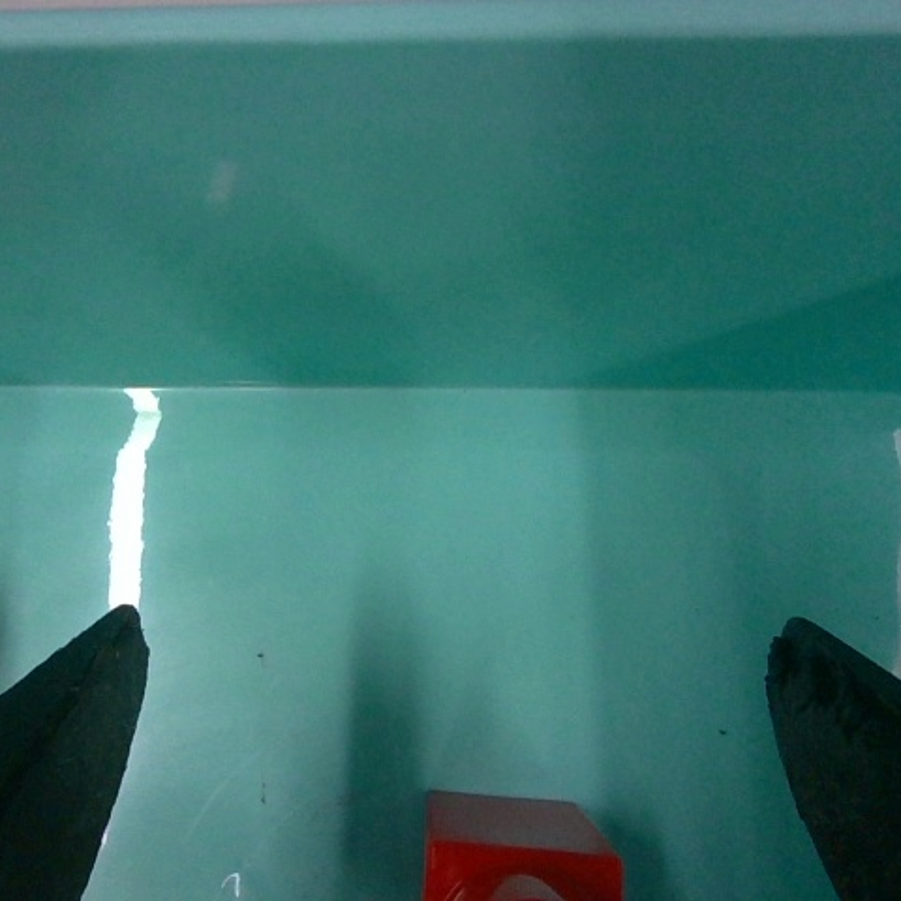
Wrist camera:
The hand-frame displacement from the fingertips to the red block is 1.2 cm to the right, 3.8 cm down and 0.5 cm back.
